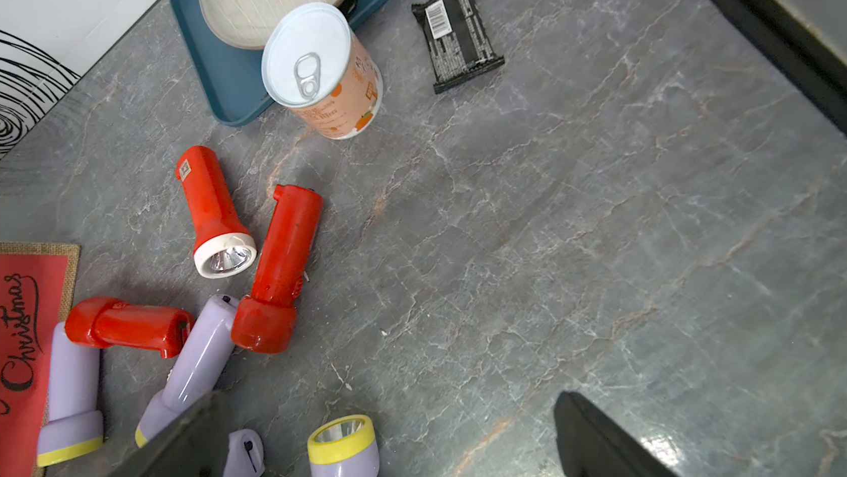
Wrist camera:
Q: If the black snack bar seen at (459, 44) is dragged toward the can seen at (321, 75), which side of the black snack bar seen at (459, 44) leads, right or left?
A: Left.
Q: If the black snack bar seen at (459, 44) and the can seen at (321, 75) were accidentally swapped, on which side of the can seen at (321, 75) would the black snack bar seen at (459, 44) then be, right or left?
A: Left.
